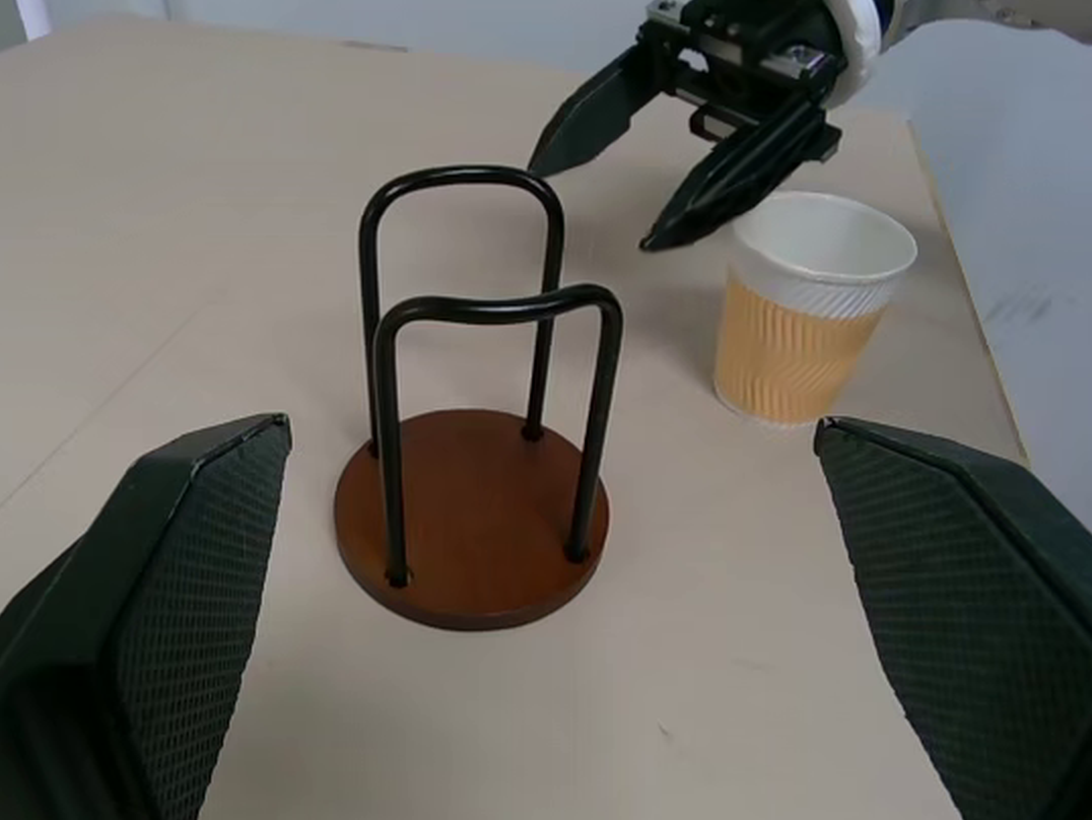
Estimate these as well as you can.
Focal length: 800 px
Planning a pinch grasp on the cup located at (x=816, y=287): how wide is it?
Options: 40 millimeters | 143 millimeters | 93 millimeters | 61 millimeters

61 millimeters

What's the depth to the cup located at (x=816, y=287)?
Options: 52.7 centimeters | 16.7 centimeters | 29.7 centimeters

29.7 centimeters

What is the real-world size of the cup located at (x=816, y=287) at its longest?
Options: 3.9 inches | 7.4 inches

3.9 inches

